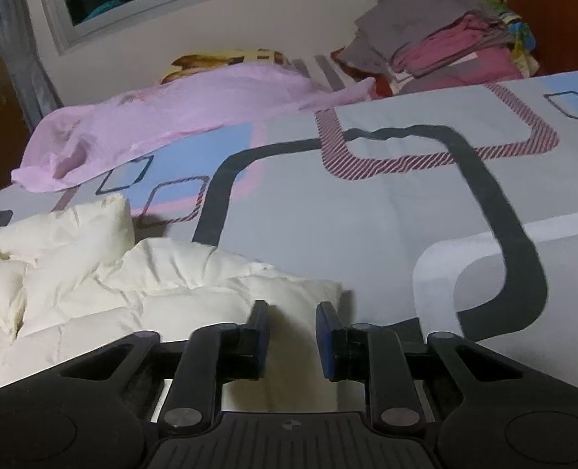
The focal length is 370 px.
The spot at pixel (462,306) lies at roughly 8in from the camera.
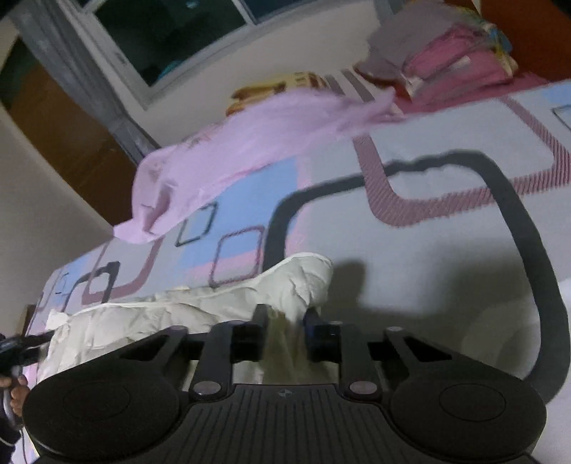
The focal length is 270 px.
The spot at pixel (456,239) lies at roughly 7in from the camera.
